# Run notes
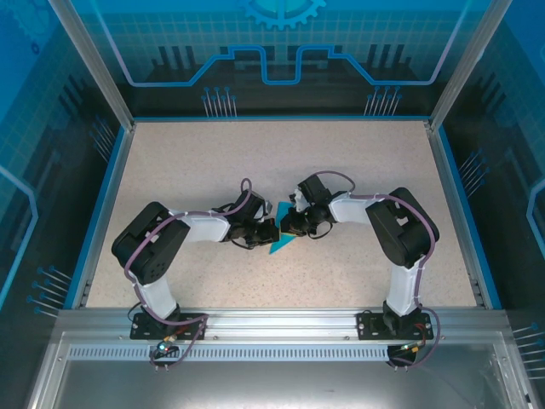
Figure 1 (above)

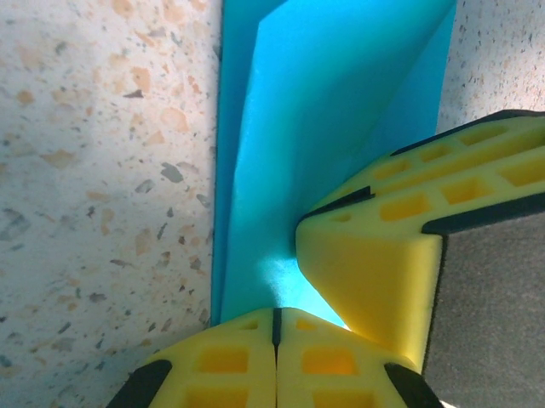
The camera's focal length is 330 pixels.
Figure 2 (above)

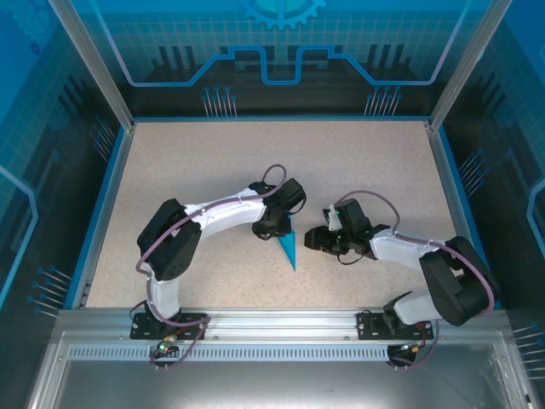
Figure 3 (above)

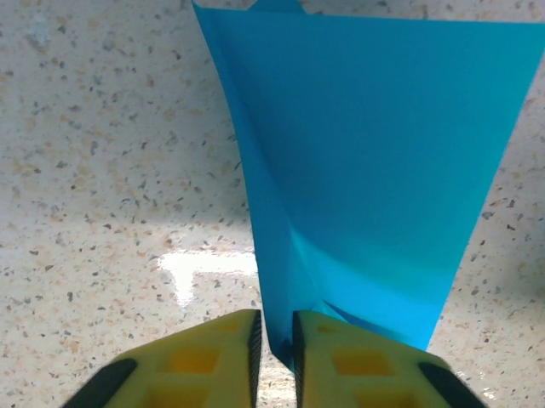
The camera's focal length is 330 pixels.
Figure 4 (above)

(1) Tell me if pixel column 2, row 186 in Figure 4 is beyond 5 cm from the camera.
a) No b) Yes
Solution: b)
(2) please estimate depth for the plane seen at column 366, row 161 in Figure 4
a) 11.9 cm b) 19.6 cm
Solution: a)
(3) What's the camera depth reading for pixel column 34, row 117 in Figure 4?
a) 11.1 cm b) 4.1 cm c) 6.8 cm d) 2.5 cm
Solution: a)
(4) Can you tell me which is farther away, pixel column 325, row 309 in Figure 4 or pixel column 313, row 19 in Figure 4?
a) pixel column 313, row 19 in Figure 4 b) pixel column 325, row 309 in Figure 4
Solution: b)
